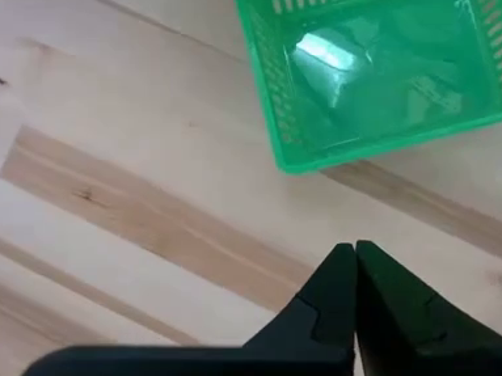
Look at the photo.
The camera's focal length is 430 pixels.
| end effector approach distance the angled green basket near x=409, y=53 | 17.9 centimeters. |
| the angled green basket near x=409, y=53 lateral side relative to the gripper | Right. |
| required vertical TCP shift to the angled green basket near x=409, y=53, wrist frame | Up 4.2 centimeters. |
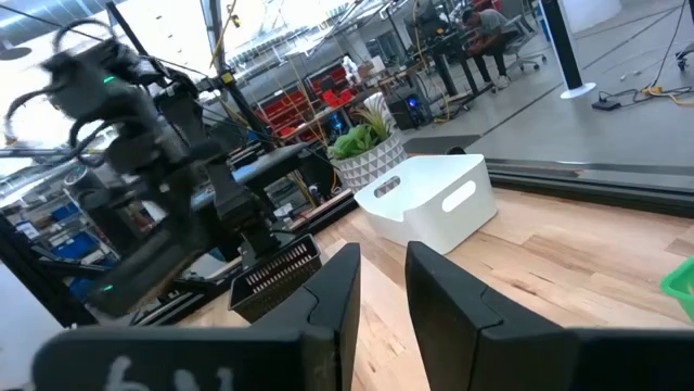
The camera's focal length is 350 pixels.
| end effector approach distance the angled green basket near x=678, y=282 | 8.9 centimeters. |
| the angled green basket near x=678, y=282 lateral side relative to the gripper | Right. |
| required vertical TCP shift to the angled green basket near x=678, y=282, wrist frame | Down 7.1 centimeters. |
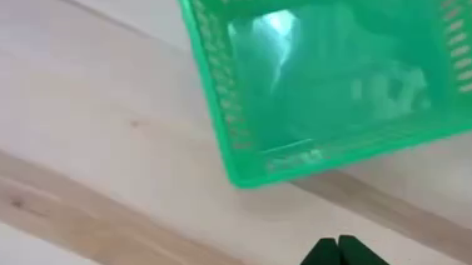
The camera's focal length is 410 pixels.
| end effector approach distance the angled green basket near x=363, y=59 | 15.5 centimeters. |
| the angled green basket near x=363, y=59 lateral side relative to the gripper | Right. |
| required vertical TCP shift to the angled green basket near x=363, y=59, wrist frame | Up 4.2 centimeters. |
